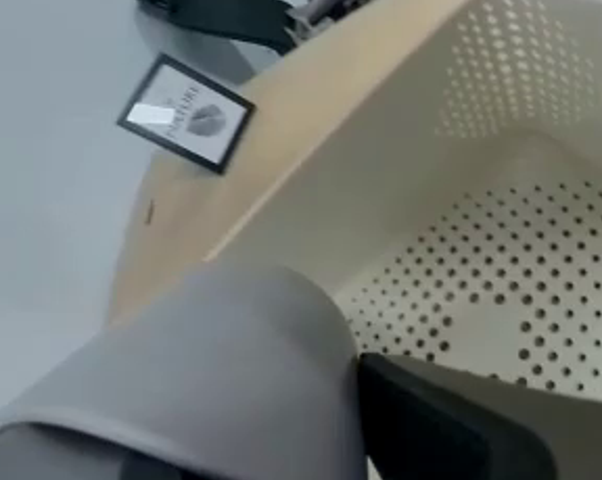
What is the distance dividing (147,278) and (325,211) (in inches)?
18.06

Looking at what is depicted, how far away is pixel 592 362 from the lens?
0.147 meters

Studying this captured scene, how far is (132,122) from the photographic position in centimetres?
42.7

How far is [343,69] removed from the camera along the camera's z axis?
38.8cm

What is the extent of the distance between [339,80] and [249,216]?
291 mm

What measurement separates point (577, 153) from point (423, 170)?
0.120 meters

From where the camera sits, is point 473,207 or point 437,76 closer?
point 437,76

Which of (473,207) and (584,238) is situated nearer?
(584,238)

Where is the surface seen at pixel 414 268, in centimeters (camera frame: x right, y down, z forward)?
(9.2, 2.4, 24.7)

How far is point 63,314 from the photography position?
573mm

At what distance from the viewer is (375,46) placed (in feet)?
1.188

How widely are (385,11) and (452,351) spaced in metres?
0.444

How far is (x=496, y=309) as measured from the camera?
0.198 m

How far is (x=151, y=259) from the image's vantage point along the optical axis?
22.14 inches

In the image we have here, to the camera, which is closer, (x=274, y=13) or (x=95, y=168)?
(x=95, y=168)

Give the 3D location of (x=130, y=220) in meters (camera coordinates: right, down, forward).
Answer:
(-0.416, -0.042, 0.726)

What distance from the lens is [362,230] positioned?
236 mm
